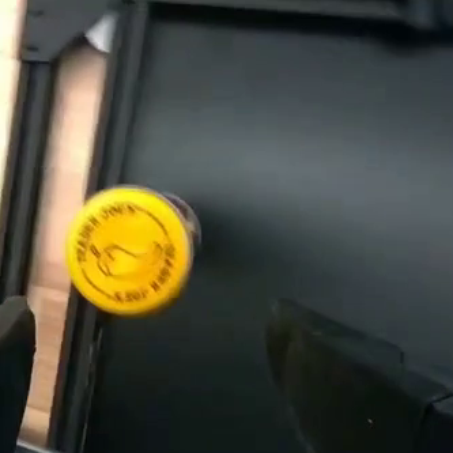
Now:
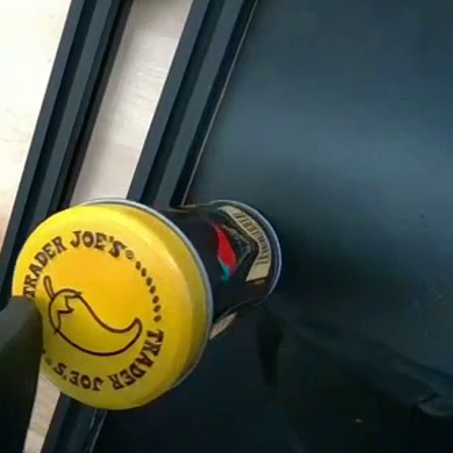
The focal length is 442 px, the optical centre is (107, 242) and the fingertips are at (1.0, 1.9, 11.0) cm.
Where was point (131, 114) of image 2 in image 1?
[73, 149]
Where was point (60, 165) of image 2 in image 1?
[29, 193]
